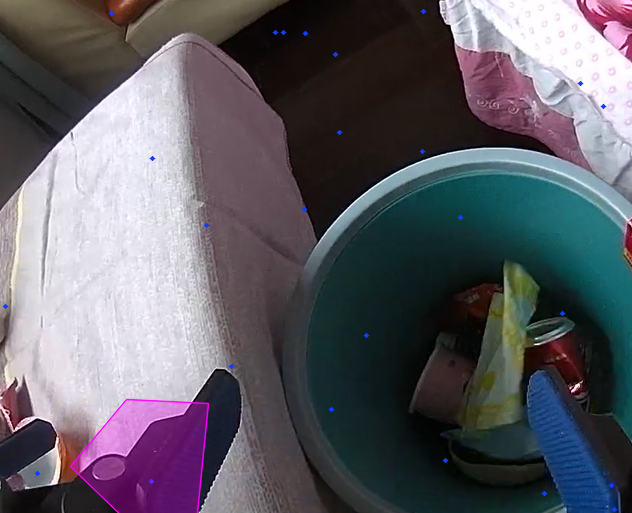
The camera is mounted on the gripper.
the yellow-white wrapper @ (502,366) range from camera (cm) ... 33.3
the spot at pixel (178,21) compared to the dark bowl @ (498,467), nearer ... dark bowl @ (498,467)
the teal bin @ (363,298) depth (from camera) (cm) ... 33.5
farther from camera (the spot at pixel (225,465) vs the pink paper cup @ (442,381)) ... pink paper cup @ (442,381)
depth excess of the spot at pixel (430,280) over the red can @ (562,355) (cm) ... 5.2
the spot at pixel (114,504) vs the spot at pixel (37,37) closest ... spot at pixel (114,504)
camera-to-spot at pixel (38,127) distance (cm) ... 105.8
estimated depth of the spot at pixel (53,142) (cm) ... 114.1
